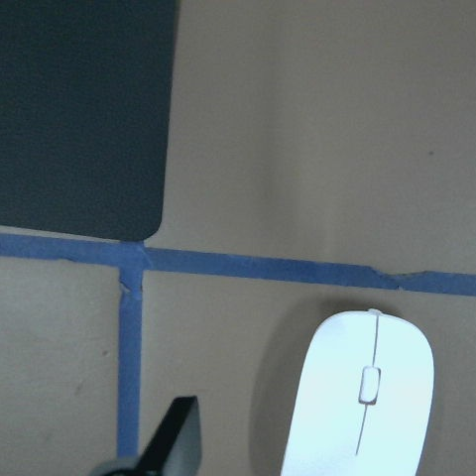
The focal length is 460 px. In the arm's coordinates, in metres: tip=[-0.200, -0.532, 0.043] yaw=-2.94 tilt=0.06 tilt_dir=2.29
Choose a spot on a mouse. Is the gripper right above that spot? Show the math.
Mouse: at (363, 404)
Going straight down, the gripper lands at: (328, 364)
Offset right in the image ≈ 0.015 m
Offset up in the image ≈ -0.018 m
Image right, in the arm's axes = (cos(yaw), sin(yaw)) = (cos(-2.94), sin(-2.94)) = (-0.980, -0.200)
Image up, in the arm's axes = (-sin(yaw), cos(yaw)) = (0.200, -0.980)
Move = offset right × image right + offset up × image up = 0.015 × (-0.980, -0.200) + (-0.018) × (0.200, -0.980) = (-0.018, 0.015) m
Target = tip + move = (-0.200, -0.532) + (-0.018, 0.015) = (-0.218, -0.517) m
Length of the move = √((-0.018)² + 0.015²) = 0.023 m
Lined up (within 0.02 m)? 0.023 ≥ 0.02, so no
